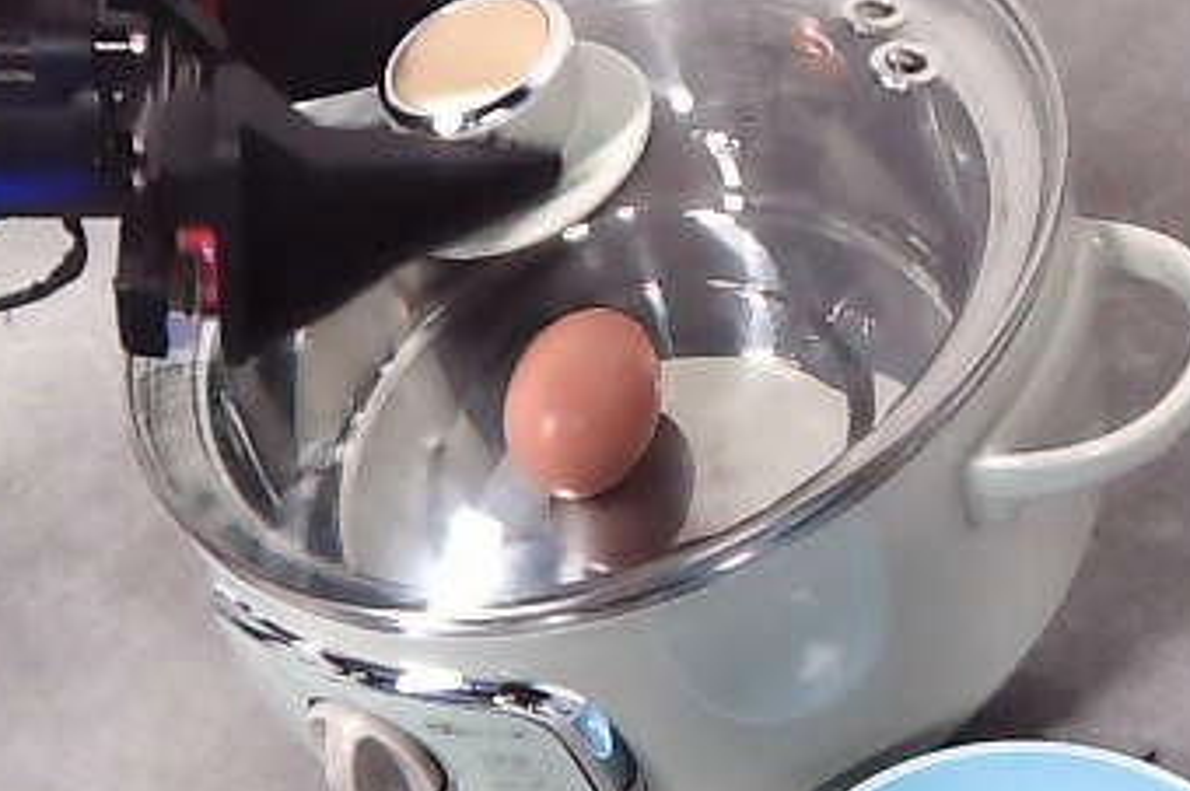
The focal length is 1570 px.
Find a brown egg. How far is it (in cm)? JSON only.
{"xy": [589, 376], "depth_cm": 42.0}
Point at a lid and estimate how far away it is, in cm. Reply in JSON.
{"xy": [827, 229], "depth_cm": 43.6}
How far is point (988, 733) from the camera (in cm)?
42.7
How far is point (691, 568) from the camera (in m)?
0.326
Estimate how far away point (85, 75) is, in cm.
31.5
